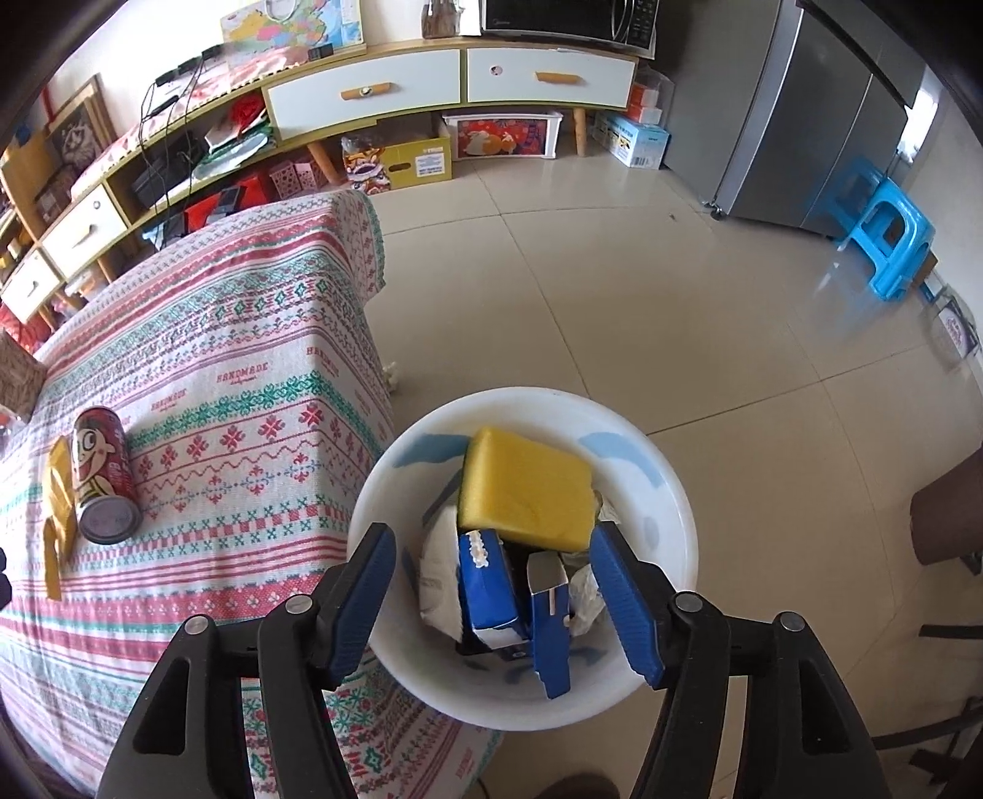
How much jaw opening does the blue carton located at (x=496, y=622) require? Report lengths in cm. The span of the blue carton located at (x=496, y=622) from edge to edge is 2.5 cm.
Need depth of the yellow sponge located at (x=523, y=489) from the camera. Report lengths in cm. The range from the camera to the yellow sponge located at (x=523, y=489) is 21.8 cm.
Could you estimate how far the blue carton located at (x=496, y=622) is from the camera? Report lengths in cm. The range from the camera to the blue carton located at (x=496, y=622) is 17.0 cm.
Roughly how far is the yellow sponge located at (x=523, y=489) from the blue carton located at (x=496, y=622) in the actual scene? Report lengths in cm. Measured point to point, the yellow sponge located at (x=523, y=489) and the blue carton located at (x=496, y=622) are 7.9 cm apart.
